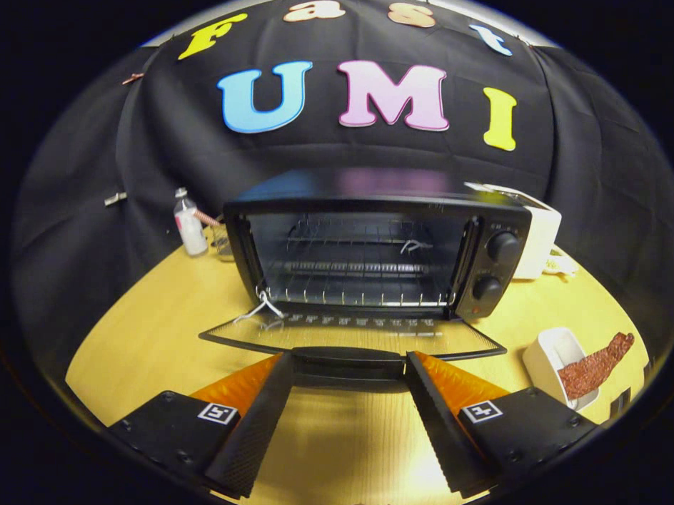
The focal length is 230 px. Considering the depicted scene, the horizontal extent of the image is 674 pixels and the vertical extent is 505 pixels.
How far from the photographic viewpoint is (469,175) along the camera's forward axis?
2.213 ft

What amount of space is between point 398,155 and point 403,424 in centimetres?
74.6

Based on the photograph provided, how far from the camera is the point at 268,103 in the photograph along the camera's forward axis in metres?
0.56

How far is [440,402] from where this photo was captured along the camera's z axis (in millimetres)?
72

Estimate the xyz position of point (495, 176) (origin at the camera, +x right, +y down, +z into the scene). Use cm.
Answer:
(57.3, -32.9, 66.8)

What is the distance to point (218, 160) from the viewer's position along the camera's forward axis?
0.64 metres

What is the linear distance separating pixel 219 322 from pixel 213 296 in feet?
0.25

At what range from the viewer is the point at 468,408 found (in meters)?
0.06

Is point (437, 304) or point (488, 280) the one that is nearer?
point (488, 280)

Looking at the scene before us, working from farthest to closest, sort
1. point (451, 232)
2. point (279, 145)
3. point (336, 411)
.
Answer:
1. point (279, 145)
2. point (451, 232)
3. point (336, 411)

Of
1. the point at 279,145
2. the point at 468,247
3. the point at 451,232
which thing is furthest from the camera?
the point at 279,145

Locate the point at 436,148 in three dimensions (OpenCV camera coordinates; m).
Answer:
(0.314, -0.393, 0.636)

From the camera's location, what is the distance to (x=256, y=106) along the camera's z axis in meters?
0.56

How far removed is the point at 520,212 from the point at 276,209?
0.815 ft

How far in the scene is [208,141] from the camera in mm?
598

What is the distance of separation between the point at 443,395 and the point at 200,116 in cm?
91.7

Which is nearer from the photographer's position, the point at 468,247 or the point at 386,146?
the point at 468,247

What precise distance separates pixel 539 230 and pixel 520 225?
7.37 inches

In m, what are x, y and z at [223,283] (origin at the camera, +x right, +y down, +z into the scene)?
(-0.208, 0.062, 0.387)

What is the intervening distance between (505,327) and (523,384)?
0.354 feet

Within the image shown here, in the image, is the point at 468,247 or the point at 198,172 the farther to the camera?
the point at 198,172

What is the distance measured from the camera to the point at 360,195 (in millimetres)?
207

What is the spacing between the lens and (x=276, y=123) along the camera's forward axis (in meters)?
0.60
